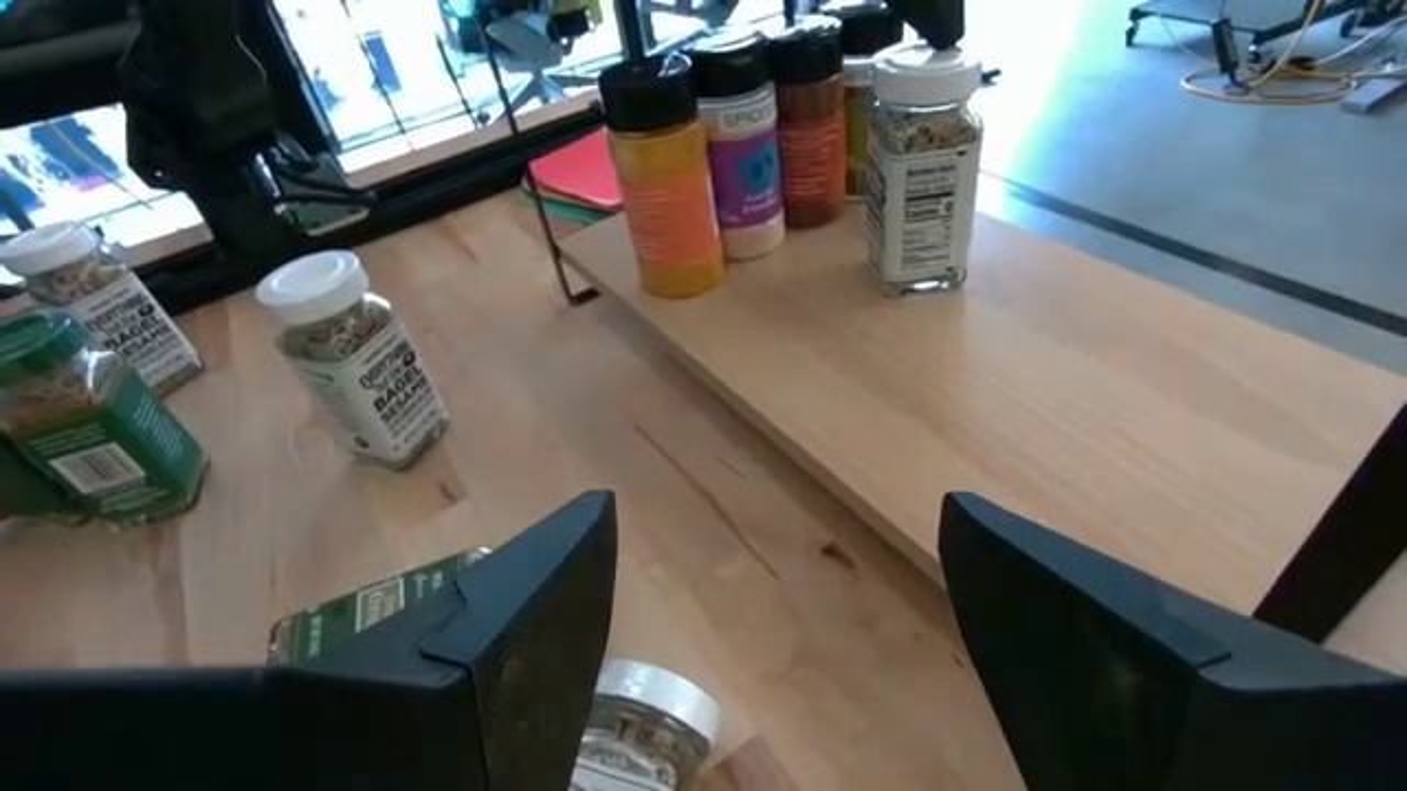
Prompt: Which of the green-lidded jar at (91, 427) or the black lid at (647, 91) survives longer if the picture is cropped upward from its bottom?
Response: the black lid

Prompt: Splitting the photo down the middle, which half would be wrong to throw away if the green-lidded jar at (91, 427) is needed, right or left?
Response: left

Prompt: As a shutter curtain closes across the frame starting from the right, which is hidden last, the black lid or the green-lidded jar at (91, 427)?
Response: the green-lidded jar

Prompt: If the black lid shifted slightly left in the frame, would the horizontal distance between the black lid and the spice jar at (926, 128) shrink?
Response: no

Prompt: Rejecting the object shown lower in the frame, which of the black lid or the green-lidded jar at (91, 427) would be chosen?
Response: the black lid

